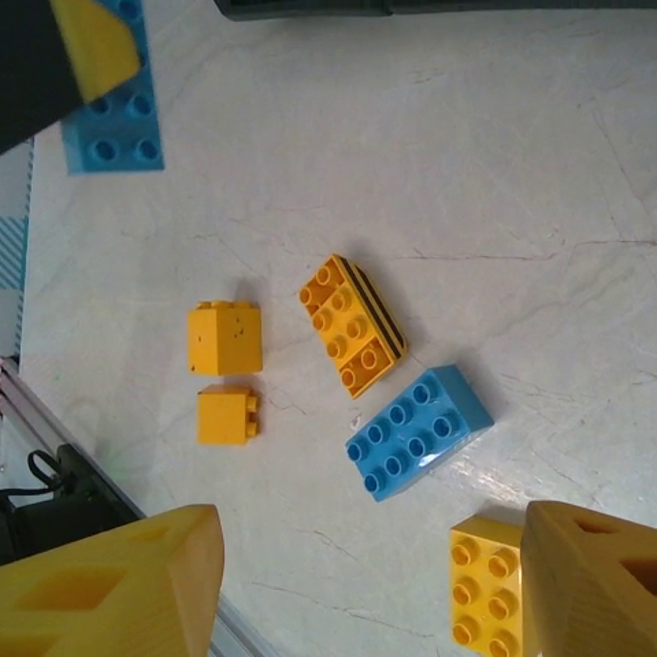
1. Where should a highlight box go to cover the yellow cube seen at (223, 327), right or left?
Left.
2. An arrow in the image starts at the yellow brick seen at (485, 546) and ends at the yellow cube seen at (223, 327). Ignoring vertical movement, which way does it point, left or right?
Left.
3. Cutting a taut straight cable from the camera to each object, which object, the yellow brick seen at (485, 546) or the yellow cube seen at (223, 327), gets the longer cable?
The yellow cube.
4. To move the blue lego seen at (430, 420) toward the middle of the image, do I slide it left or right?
Left.
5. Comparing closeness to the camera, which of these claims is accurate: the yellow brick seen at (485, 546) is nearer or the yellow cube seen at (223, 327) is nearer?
The yellow brick is nearer.
